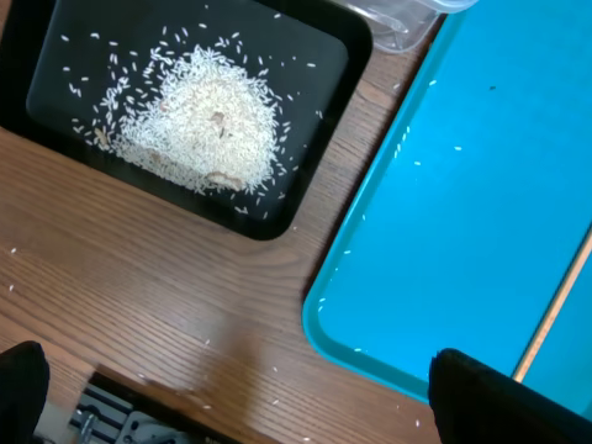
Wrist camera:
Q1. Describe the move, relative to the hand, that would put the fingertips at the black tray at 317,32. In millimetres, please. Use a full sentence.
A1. In the tool frame, the black tray at 317,32 is offset from the fingertips by 62 millimeters right, 69 millimeters up and 290 millimeters forward.

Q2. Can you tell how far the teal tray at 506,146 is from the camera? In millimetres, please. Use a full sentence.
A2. In camera coordinates, the teal tray at 506,146 has a depth of 332 millimeters.

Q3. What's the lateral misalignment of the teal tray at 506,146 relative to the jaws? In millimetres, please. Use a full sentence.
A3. With respect to the gripper tips, the lateral displacement of the teal tray at 506,146 is 222 millimeters right.

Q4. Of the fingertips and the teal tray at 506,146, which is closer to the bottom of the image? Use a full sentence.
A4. The fingertips are nearer the bottom of the image than the teal tray at 506,146.

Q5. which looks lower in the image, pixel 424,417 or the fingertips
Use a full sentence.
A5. In the image, pixel 424,417 appears lower than the fingertips.

